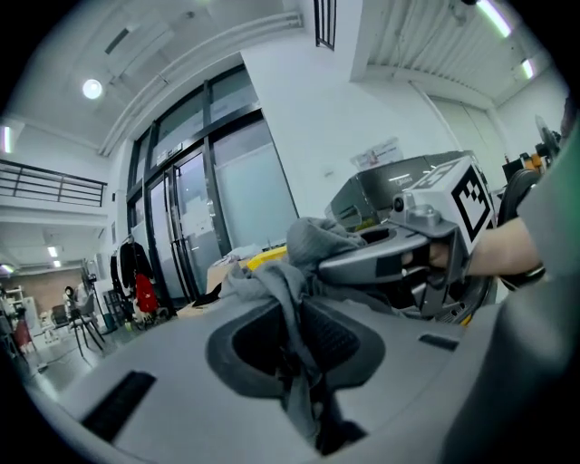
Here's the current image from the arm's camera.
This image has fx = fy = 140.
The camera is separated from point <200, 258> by 1652 mm.
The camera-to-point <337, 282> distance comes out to 117 mm.
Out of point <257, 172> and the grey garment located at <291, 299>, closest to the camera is the grey garment located at <291, 299>.
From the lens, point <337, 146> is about 1114 mm away.
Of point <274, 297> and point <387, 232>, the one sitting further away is point <387, 232>.
